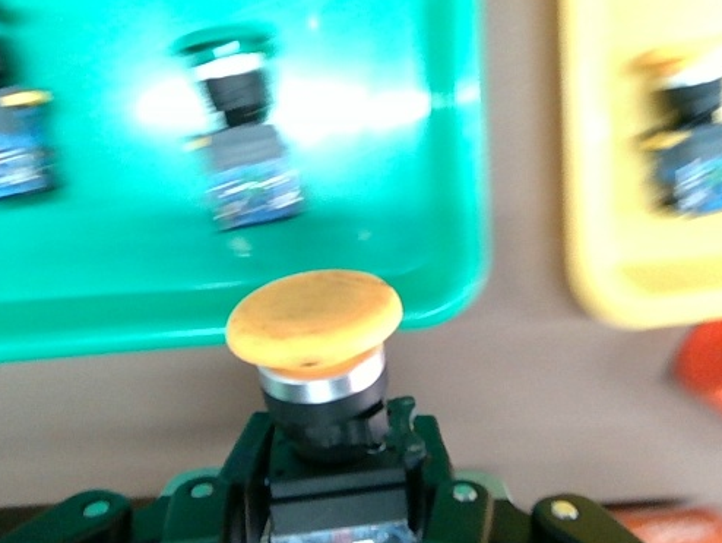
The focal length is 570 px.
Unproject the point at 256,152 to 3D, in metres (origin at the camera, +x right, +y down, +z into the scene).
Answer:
(-0.042, -0.047, 0.226)

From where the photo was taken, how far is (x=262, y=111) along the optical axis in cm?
22.7

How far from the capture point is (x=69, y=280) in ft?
0.837

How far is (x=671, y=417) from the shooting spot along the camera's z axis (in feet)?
0.983

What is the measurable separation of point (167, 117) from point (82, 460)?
16.2 centimetres

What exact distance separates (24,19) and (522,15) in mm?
216

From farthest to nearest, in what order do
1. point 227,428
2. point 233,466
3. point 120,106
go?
1. point 227,428
2. point 120,106
3. point 233,466

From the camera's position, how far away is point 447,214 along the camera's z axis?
10.01 inches

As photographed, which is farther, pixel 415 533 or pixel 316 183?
pixel 316 183

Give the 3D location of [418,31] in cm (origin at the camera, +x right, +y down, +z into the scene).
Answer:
(2.6, -10.8, 24.8)

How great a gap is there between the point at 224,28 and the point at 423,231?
0.126 m

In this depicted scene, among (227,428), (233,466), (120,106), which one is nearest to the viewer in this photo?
(233,466)

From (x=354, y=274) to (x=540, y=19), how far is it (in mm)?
180

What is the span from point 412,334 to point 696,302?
0.136 metres

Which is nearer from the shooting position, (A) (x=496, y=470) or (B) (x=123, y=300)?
(B) (x=123, y=300)

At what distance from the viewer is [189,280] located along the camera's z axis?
261 mm

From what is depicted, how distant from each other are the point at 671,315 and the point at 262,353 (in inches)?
8.51

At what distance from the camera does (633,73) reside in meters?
0.261

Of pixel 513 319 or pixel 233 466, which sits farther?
pixel 513 319

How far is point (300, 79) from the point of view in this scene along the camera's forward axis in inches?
9.82

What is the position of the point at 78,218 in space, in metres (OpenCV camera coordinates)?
(-0.124, -0.023, 0.251)

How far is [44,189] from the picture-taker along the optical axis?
0.232 metres

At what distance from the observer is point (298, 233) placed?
0.860ft
